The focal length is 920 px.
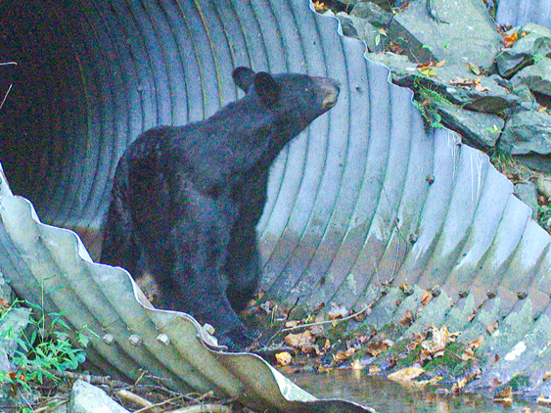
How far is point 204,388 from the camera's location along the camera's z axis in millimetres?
4390

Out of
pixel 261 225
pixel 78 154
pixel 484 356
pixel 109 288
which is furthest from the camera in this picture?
pixel 78 154

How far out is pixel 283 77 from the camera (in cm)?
650

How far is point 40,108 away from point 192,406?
14.8 ft

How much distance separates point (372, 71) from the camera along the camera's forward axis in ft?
20.2

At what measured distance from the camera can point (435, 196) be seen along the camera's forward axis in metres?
5.84

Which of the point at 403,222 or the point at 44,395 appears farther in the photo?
the point at 403,222

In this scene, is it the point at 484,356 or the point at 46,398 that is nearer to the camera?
the point at 46,398

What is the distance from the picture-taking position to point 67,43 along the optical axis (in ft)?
25.3

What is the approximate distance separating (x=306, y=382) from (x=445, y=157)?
174cm

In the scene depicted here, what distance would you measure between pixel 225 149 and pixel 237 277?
3.05ft

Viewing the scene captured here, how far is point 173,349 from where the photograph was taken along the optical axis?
422 centimetres

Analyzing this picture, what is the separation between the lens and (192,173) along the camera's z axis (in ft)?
21.4

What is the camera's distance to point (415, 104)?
602 cm

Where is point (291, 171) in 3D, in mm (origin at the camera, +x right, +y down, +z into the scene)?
(110, -243, 6452)

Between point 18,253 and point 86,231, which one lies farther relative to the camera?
point 86,231

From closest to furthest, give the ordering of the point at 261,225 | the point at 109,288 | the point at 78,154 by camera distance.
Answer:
the point at 109,288 → the point at 261,225 → the point at 78,154

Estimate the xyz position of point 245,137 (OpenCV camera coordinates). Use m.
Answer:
(-0.21, -0.49, 6.54)

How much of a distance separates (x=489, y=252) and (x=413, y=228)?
570 mm

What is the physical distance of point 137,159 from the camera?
698 cm

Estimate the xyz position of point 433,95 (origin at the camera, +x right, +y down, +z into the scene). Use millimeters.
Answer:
(1067, -751, 6234)

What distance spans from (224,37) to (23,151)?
2.45 meters

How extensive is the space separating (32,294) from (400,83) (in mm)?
2967
